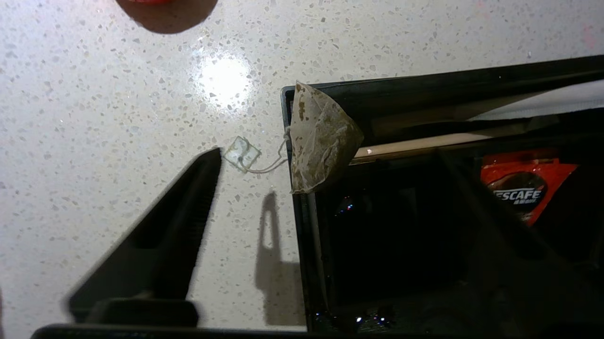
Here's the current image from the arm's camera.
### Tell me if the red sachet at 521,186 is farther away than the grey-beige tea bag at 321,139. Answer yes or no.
yes

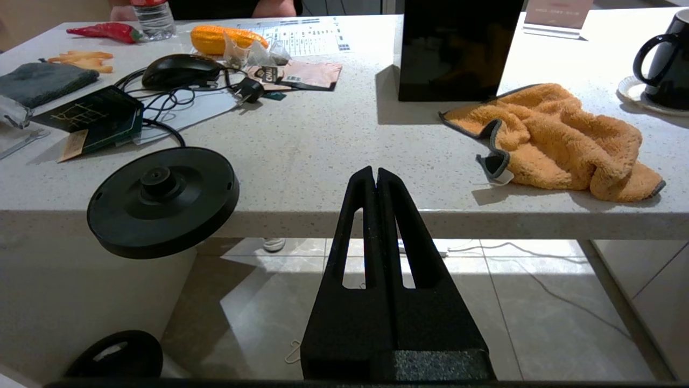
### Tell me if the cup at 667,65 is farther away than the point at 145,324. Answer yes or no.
no

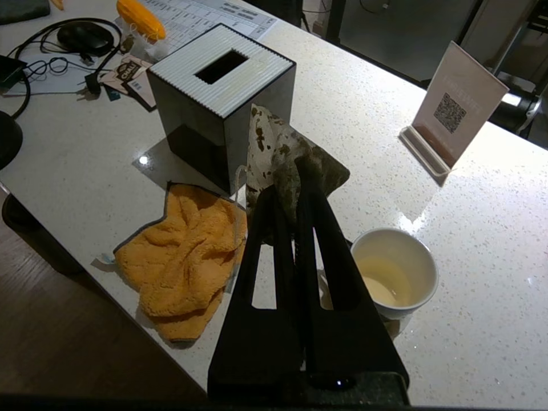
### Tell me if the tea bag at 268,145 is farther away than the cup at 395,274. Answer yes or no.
no

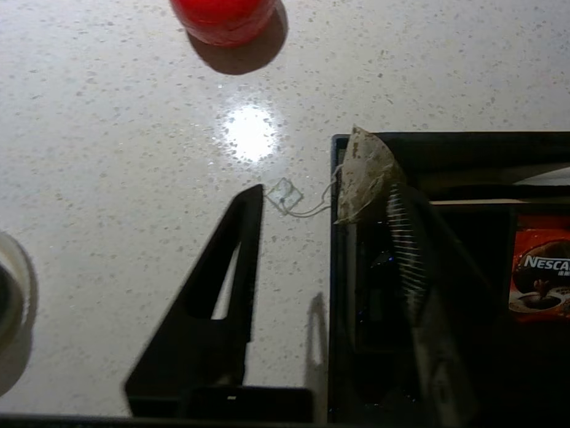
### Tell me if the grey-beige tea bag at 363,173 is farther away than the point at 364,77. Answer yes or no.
no

